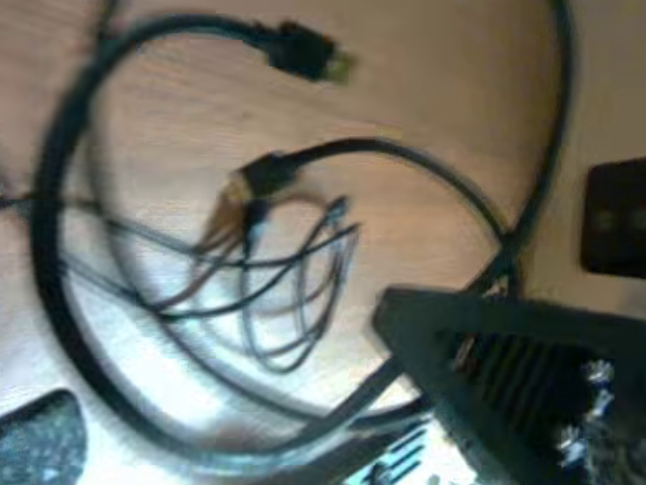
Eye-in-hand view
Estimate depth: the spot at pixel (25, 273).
28.3 centimetres
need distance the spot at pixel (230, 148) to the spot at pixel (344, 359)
24.8 centimetres
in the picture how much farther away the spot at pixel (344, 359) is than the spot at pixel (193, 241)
16.2 centimetres
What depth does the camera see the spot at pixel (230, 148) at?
36.9 centimetres
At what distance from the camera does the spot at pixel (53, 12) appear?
27.0 centimetres
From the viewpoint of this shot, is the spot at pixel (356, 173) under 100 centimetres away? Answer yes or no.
yes
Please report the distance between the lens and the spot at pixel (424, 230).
59.6 centimetres
